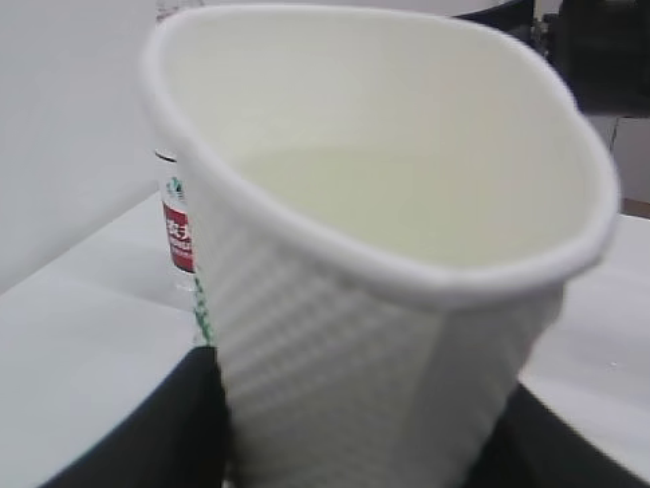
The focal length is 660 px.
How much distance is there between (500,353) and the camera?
73 mm

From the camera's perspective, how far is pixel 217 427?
0.110 metres

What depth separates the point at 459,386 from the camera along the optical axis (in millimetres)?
74

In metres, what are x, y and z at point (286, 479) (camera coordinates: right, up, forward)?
(-0.005, -0.033, 0.094)

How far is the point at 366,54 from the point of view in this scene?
118mm

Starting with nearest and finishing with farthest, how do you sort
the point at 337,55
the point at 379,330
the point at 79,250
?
the point at 379,330
the point at 337,55
the point at 79,250

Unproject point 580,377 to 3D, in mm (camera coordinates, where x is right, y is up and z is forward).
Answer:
(172, -89, 449)

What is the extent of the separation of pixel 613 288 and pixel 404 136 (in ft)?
1.544

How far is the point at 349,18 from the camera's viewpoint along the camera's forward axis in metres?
0.114

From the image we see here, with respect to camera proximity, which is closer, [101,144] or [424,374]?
[424,374]

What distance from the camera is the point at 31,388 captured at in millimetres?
433

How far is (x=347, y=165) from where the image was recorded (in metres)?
0.128

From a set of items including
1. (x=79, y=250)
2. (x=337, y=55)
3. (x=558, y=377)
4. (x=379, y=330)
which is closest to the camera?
(x=379, y=330)

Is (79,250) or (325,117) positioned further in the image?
(79,250)

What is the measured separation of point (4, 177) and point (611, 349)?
47.9cm

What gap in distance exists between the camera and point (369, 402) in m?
0.077

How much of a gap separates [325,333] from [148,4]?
0.619 metres

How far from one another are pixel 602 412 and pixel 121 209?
47.0 centimetres

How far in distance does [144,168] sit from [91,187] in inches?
2.82

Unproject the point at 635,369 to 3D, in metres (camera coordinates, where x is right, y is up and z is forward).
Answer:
(0.211, -0.085, 0.453)

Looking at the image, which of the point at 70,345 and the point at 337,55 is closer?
the point at 337,55

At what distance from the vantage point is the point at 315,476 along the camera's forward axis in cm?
9.0

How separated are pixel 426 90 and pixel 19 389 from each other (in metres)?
0.399
